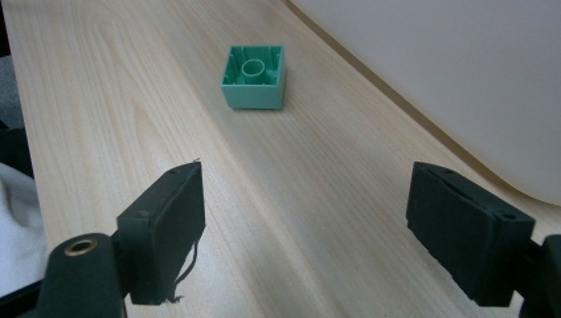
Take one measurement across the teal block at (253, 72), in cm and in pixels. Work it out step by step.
True size ≈ 3.6 cm
Opposite edges: (253, 45), (253, 107)
Apparent size = 107 − 45 = 62 px
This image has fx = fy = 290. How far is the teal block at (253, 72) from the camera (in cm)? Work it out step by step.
Depth = focal length × true size ÷ apparent size = 290 × 3.6 ÷ 62 = 16.8 cm
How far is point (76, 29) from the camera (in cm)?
23.0
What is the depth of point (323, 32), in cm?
19.8
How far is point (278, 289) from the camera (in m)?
0.12
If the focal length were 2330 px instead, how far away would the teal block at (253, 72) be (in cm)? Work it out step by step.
Depth = focal length × true size ÷ apparent size = 2330 × 3.6 ÷ 62 = 135.3 cm
